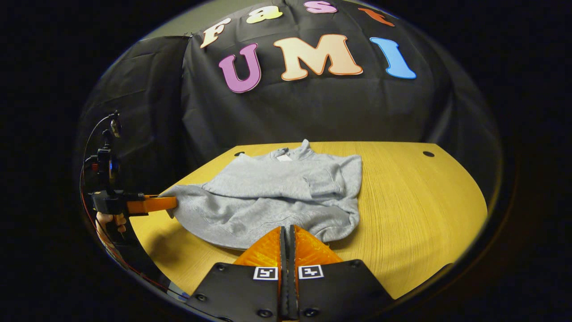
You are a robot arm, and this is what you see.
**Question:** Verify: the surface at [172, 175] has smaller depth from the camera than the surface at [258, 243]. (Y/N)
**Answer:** N

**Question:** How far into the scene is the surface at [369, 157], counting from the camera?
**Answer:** 0.436 m

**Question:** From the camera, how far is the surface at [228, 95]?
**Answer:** 0.692 m

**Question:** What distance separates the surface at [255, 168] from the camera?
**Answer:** 0.466 m

